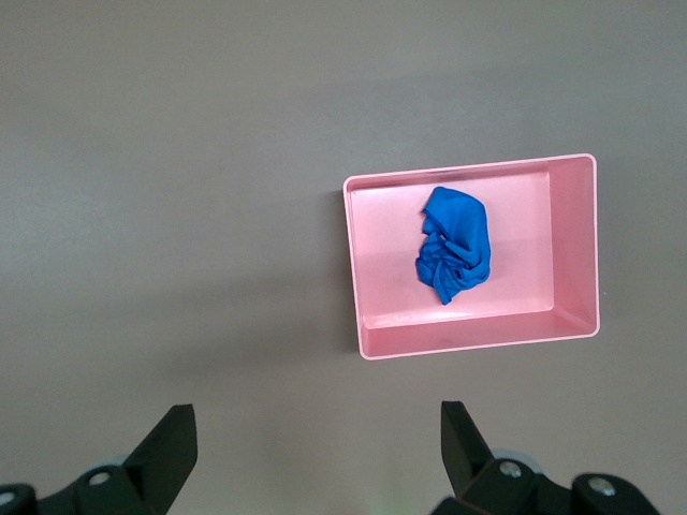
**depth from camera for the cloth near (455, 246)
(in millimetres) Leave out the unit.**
585

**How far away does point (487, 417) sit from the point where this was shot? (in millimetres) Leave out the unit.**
669

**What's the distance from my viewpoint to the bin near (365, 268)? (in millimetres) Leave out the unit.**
632

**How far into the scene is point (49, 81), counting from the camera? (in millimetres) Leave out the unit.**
595

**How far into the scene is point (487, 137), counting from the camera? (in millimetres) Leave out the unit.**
609

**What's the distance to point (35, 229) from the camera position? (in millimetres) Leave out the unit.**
623

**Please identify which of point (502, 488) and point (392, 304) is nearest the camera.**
point (502, 488)

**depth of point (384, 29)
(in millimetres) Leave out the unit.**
587

